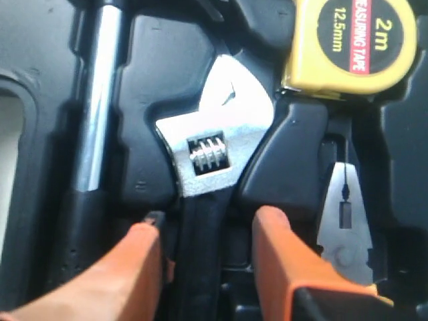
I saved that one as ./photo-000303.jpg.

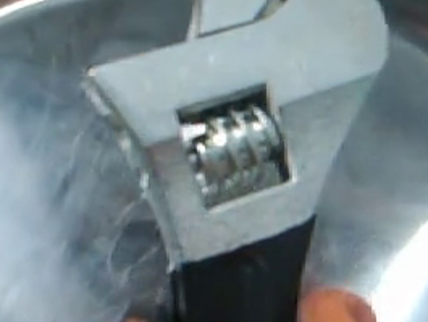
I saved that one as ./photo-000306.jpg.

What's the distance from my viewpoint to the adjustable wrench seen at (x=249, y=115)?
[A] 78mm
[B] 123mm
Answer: [B] 123mm
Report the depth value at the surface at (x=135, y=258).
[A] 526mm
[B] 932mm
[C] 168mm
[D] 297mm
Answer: [C] 168mm
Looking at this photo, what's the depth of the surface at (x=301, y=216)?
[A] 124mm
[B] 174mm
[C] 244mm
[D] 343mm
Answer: [A] 124mm
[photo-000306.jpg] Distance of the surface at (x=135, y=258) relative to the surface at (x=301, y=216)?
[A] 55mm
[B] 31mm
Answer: [A] 55mm
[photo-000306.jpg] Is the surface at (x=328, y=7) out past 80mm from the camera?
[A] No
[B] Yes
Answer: [B] Yes
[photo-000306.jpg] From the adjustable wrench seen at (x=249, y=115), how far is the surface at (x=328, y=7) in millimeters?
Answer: 23mm
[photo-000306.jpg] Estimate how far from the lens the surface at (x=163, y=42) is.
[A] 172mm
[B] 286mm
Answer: [A] 172mm
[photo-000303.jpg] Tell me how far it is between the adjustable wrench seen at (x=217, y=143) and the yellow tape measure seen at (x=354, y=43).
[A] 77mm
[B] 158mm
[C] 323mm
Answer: [A] 77mm
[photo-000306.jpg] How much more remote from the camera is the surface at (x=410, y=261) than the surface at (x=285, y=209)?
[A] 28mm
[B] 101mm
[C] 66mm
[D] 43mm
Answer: [D] 43mm
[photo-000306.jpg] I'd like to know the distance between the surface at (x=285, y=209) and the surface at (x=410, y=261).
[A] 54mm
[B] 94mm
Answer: [A] 54mm
